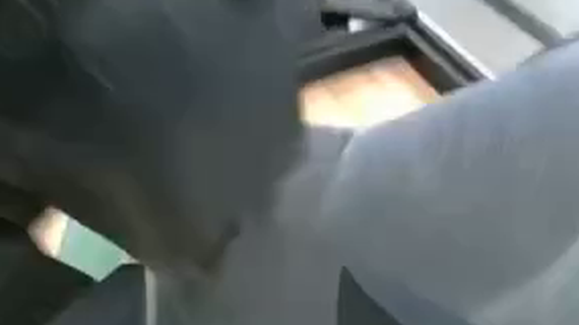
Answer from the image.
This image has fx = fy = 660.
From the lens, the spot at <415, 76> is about 45.9cm away.
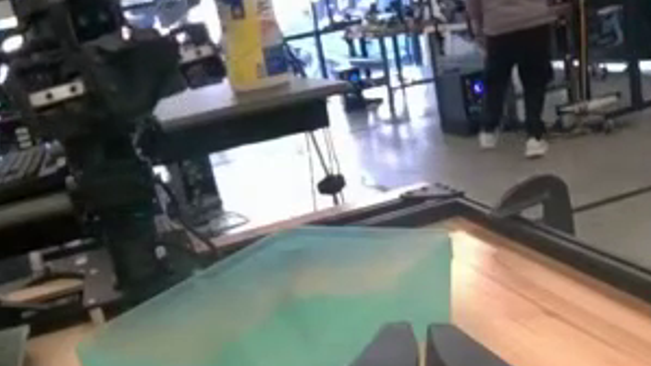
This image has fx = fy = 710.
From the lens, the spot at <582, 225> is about 302.4cm away.
